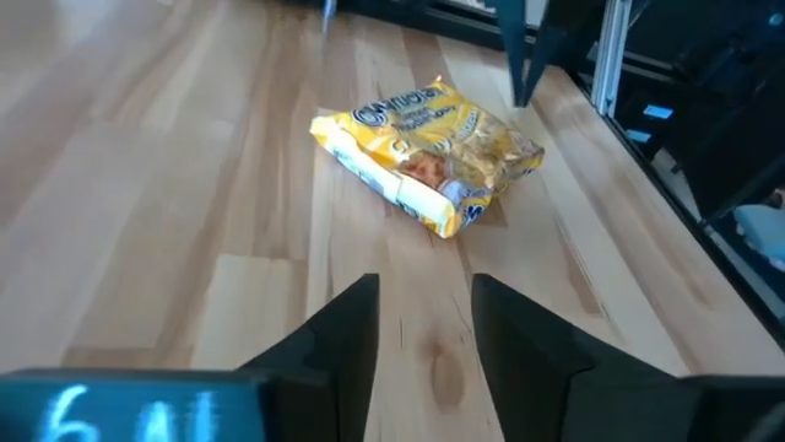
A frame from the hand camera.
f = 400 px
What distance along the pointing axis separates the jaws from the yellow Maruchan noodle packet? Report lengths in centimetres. Looks like 14.5 cm.
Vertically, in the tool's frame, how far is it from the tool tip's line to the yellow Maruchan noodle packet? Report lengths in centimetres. 1.6 cm up relative to the gripper axis.
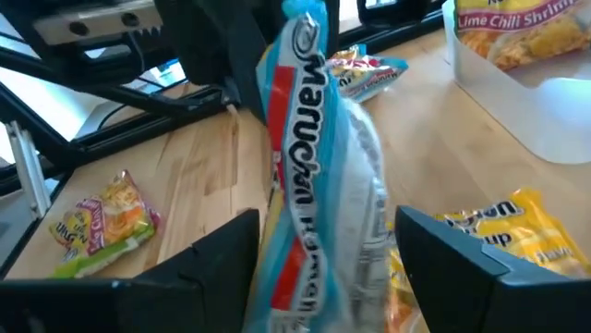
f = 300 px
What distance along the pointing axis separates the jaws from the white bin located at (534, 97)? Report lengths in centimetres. Looks like 12.6 cm.
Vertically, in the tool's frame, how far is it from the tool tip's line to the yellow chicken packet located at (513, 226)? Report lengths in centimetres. 4.2 cm down relative to the gripper axis.
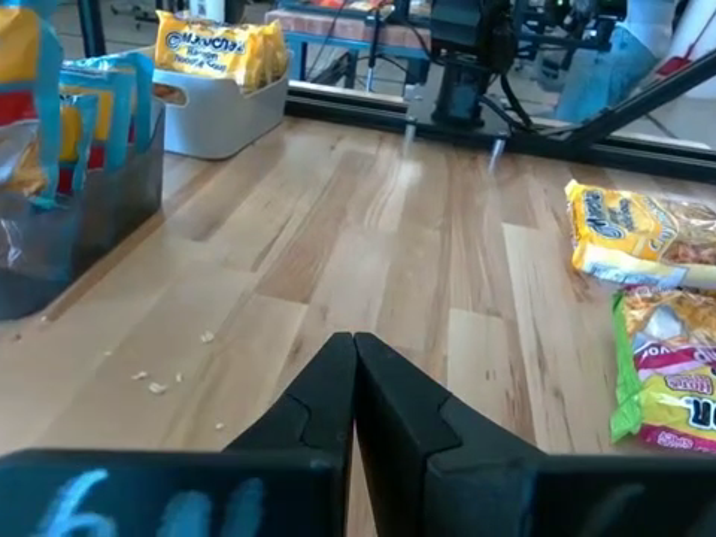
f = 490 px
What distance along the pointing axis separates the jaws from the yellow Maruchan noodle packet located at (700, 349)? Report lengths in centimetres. Looks like 12.8 cm.
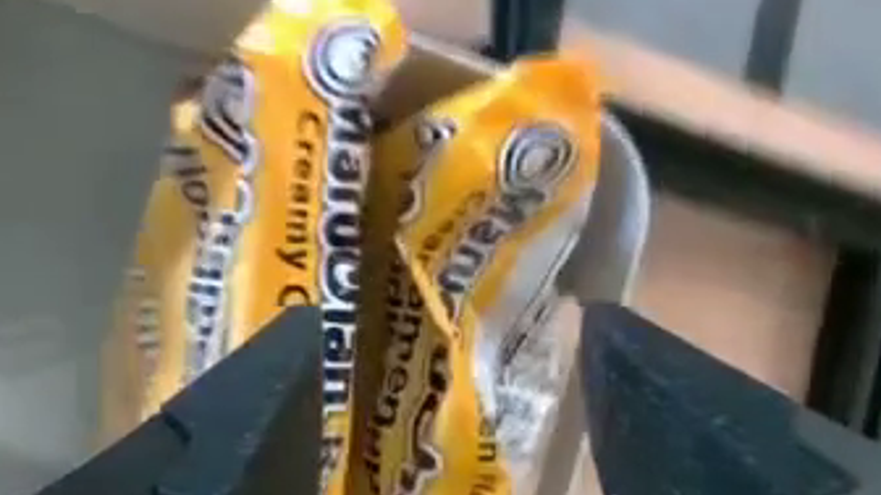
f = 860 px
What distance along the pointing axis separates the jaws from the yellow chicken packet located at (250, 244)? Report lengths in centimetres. Looks like 4.6 cm.
